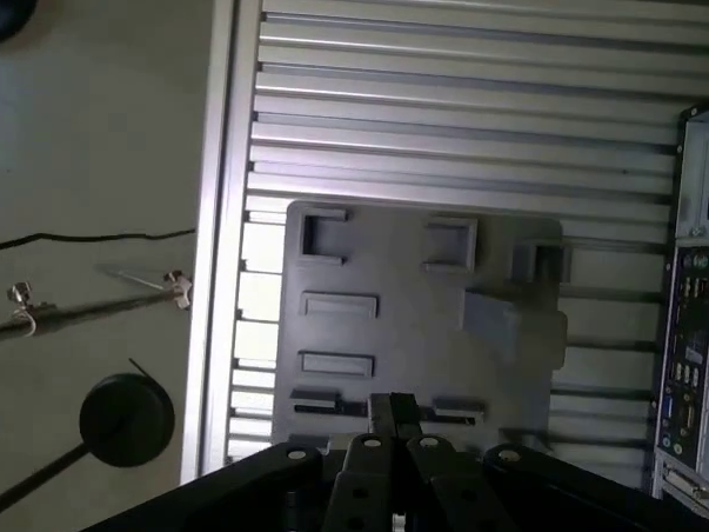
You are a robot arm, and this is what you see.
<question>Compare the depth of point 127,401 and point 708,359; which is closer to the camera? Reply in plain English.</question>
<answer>point 708,359</answer>
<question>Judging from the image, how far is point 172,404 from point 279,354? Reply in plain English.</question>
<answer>They're about 952 millimetres apart.</answer>
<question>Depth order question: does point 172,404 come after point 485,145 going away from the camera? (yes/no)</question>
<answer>yes</answer>
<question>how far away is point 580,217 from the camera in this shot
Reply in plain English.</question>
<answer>I'd say 367 millimetres.</answer>
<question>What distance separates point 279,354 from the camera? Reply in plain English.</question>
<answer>It's 362 millimetres away.</answer>
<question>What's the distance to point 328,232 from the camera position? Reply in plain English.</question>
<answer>Its depth is about 363 millimetres.</answer>
